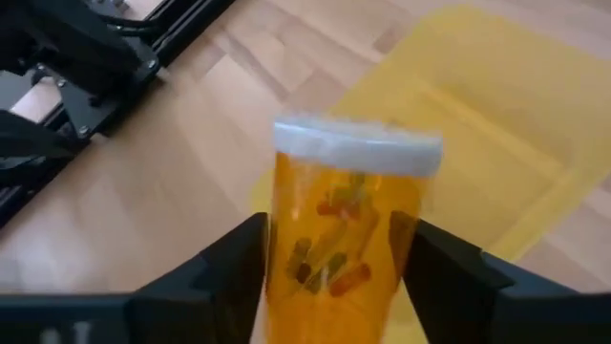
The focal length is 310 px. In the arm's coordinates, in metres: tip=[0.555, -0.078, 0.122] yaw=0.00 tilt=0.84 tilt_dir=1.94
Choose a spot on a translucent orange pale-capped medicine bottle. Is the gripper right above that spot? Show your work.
Translucent orange pale-capped medicine bottle: pixel (346, 225)
Spot straight below the gripper: (335, 224)
Offset right in the image ~ 0.011 m
Offset up in the image ~ -0.007 m
Image right, in the arm's axes = (cos(yaw), sin(yaw)) = (cos(0.00), sin(0.00)) = (1.000, 0.000)
Image up, in the arm's axes = (-sin(yaw), cos(yaw)) = (0.000, 1.000)
Move = offset right * image right + offset up * image up = 0.011 * (1.000, 0.000) + (-0.007) * (0.000, 1.000) = (0.011, -0.007) m
Goal = tip + move = (0.555, -0.078) + (0.011, -0.007) = (0.566, -0.085) m
Length of the move = sqrt(0.011**2 + (-0.007)**2) = 0.013 m
Lined up (within 0.02 m)? 0.013 < 0.02, so yes
